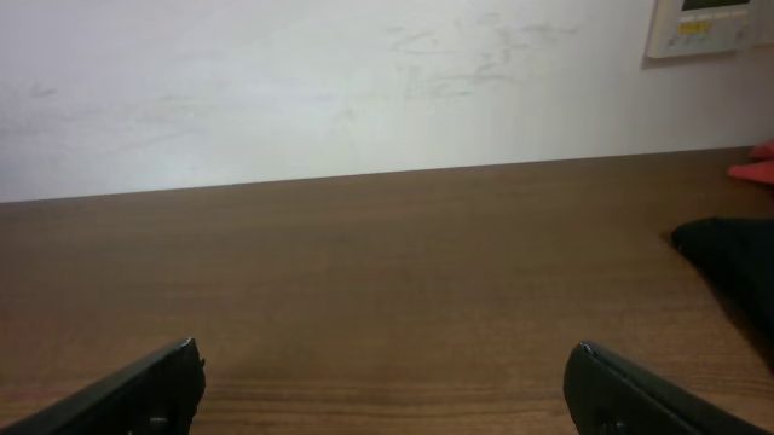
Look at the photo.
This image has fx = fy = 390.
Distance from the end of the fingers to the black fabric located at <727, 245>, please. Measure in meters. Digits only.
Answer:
0.399
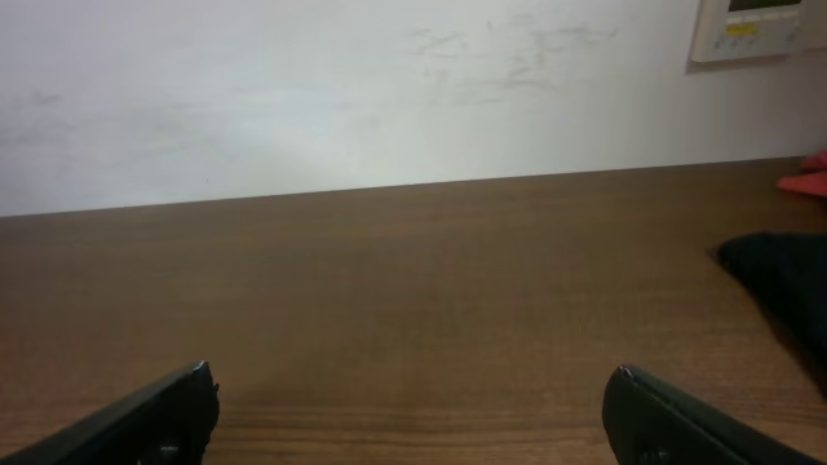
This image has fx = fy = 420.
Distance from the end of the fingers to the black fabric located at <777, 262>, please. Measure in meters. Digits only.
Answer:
0.399
